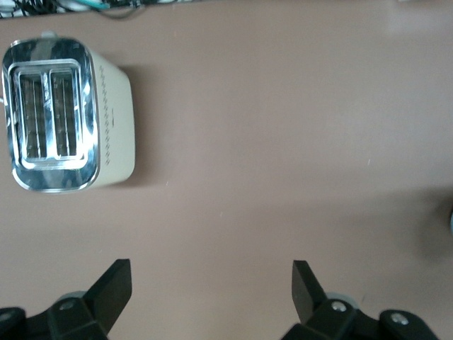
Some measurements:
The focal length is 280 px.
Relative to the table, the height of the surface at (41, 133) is 5.9 inches.
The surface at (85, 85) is 6.9 inches above the table.
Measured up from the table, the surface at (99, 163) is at 6.6 inches.
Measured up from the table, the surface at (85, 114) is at 6.8 inches.
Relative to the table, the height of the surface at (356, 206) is 0.0 inches.
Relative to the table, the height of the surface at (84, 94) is 6.8 inches.
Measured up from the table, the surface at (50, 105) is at 6.4 inches.
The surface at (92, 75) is 6.7 inches above the table.
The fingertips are 17.4 inches off the table.
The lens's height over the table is 23.7 inches.
